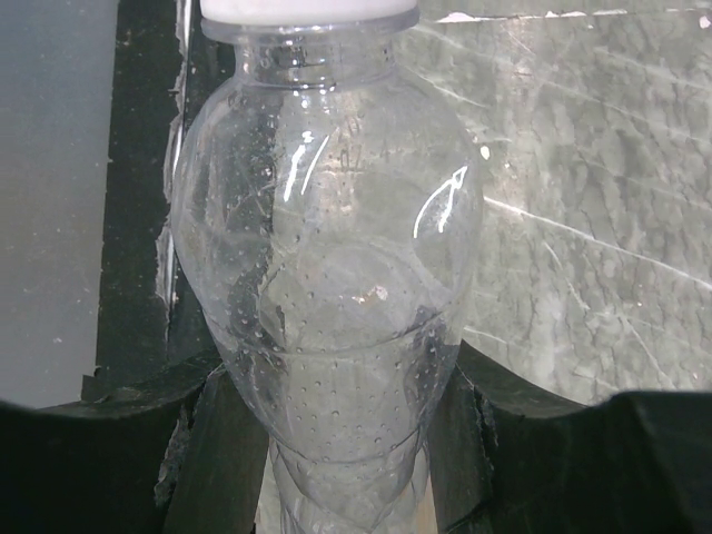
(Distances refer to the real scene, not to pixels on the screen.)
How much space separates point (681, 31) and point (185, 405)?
320 millimetres

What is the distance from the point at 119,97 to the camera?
0.299 metres

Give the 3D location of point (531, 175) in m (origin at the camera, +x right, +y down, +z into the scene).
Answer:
(0.099, -0.053, 0.259)

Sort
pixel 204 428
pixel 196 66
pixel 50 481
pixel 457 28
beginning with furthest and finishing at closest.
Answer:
pixel 196 66
pixel 457 28
pixel 204 428
pixel 50 481

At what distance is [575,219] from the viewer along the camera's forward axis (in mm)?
253

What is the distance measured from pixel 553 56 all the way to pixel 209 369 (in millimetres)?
268

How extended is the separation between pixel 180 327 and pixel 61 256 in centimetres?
10.3

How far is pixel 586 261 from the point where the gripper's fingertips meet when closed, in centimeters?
17.0

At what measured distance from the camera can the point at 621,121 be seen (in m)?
0.253

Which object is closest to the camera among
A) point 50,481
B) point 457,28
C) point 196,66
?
point 50,481

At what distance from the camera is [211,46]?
291 millimetres

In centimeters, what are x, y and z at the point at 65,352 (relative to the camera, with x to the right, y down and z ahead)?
(-20.4, 5.9, 29.5)

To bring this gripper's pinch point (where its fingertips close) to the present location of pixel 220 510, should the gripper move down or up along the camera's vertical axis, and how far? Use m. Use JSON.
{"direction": "down", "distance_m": 0.029}

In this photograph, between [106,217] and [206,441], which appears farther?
[106,217]

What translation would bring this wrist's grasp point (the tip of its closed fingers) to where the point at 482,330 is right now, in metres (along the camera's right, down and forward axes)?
(0.075, 0.021, 0.109)

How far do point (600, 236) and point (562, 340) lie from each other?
64 mm

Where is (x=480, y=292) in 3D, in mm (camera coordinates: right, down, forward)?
(69, 16, 259)

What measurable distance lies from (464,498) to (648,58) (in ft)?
0.930

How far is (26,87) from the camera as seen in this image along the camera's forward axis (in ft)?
1.024

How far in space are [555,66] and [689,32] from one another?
0.075 metres

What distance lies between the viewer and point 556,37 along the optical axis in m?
0.261

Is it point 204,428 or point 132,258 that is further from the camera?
point 132,258

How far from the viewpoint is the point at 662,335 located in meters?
0.243

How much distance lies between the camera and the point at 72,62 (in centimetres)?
30.7

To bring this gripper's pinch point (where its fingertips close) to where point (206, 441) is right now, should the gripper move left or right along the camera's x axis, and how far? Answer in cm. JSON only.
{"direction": "left", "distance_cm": 2.2}

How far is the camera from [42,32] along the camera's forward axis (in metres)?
0.312

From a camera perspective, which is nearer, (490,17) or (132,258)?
(490,17)
